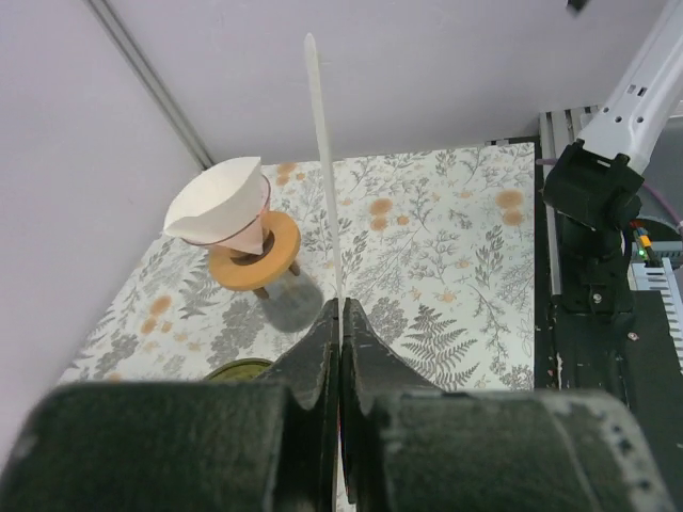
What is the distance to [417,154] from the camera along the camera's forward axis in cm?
76.8

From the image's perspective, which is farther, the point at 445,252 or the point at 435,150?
the point at 435,150

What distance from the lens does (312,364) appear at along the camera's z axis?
3.49 inches

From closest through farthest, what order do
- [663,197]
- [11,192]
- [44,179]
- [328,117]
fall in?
[663,197] → [11,192] → [44,179] → [328,117]

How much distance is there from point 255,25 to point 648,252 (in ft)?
2.283

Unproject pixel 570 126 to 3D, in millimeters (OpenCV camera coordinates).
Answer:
(371, -218, 692)

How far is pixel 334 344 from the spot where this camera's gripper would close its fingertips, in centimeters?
4.6

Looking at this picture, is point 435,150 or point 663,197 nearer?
point 663,197

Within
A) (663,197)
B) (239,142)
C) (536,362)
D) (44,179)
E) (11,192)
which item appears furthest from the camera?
(239,142)

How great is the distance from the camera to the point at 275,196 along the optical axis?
2.680 ft

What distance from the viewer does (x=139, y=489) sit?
0.029 m

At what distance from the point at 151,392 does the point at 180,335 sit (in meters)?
0.678

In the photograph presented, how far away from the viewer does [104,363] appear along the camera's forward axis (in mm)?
667

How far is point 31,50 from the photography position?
0.651m

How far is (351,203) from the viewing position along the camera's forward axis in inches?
28.90

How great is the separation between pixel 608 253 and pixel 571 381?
0.162 m

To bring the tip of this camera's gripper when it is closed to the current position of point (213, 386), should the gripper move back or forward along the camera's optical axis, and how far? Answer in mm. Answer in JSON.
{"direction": "back", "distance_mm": 116}

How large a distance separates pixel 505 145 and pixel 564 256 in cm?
26.6

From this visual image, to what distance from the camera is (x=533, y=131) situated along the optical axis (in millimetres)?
760

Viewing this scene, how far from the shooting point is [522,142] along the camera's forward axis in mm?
717

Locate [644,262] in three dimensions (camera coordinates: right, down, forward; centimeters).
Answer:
(35.7, 0.7, 49.9)

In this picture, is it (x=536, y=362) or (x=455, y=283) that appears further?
(x=455, y=283)

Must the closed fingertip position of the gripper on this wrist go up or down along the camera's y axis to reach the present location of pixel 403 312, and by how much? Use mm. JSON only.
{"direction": "down", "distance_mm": 54}

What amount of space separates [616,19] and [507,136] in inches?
9.11

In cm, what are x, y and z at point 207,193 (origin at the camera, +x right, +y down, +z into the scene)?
(-14.9, -6.8, 44.3)

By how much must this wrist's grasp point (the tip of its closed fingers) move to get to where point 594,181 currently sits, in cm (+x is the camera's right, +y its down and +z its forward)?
(25.1, -9.6, 26.9)

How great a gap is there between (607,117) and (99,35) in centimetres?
83.1
